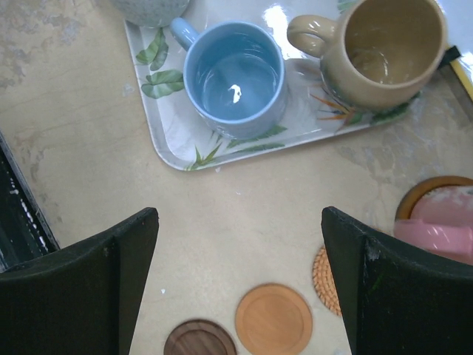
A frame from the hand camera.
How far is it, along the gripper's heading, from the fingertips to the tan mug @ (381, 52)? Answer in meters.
Approx. 0.213m.
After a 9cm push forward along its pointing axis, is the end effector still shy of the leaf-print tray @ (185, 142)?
Yes.
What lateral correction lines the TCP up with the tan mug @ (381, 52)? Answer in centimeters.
14.9cm right or so.
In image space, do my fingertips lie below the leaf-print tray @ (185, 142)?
Yes.
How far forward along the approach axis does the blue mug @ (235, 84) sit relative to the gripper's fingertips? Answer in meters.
That'd be 0.211m.
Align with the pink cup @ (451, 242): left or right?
Right, I think.
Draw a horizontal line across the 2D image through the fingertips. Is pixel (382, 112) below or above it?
Pixel (382, 112) appears above the fingertips in the 2D image.
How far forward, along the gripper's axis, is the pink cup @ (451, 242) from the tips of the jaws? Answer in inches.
About 0.6in, forward only.
